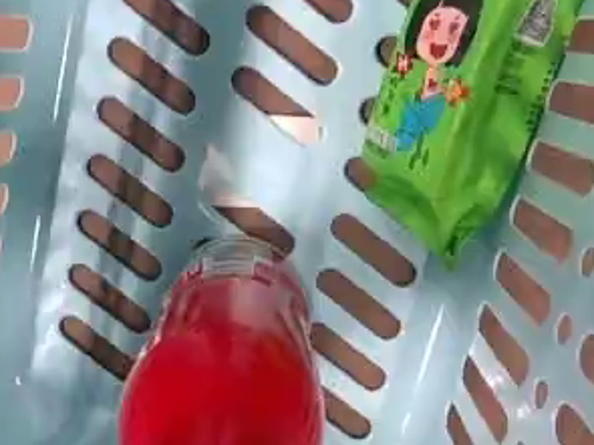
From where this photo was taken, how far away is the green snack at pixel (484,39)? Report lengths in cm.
Approximately 22.9 cm

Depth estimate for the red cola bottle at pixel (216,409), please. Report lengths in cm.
Approximately 15.8 cm

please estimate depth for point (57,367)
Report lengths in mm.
Approximately 308 mm

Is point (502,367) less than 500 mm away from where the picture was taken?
Yes

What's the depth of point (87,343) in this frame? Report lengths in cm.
Approximately 30.5 cm

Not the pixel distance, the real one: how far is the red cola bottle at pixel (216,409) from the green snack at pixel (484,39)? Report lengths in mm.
Approximately 135 mm

